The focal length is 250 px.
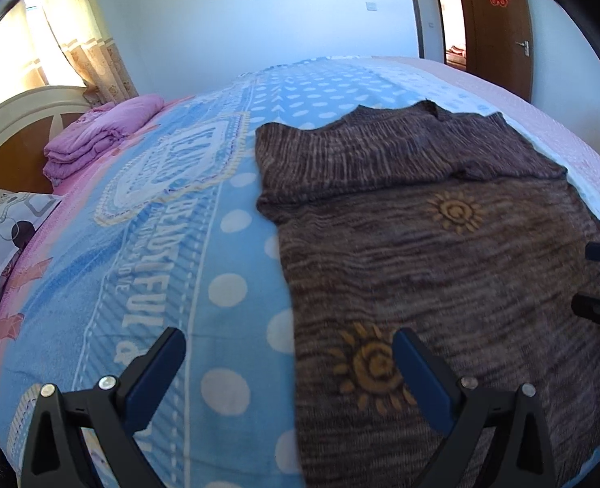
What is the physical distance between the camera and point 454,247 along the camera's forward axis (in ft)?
0.518

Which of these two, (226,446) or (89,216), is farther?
(89,216)

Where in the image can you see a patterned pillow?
[1,233]

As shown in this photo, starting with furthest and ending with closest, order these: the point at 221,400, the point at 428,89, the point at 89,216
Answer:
the point at 428,89 → the point at 89,216 → the point at 221,400

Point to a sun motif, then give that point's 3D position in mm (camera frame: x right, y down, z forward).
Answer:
(370, 366), at (38, 64, 115)

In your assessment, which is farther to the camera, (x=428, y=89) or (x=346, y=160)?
(x=428, y=89)

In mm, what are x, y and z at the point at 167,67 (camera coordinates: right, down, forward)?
(-1092, -1537, 1496)

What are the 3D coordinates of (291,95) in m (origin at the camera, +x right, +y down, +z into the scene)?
(-0.016, -0.354, 0.512)

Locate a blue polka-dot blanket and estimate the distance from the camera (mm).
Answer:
(221, 265), 185 mm

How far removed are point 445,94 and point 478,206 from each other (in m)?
0.430

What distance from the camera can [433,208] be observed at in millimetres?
188

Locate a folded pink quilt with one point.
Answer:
(103, 140)

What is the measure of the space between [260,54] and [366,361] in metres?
2.221

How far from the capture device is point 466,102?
38.3 cm

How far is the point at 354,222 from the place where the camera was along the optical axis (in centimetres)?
19.1

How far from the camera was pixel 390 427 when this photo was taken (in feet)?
0.305

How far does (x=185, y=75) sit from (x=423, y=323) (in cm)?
232.4

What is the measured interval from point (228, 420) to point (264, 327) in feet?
0.203

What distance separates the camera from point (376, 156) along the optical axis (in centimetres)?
24.7

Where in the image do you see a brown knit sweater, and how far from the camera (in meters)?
(435, 265), 0.152 meters

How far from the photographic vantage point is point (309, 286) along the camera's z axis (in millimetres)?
154

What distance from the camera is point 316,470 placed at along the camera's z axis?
0.277 feet

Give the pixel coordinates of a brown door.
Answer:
[496, 35]
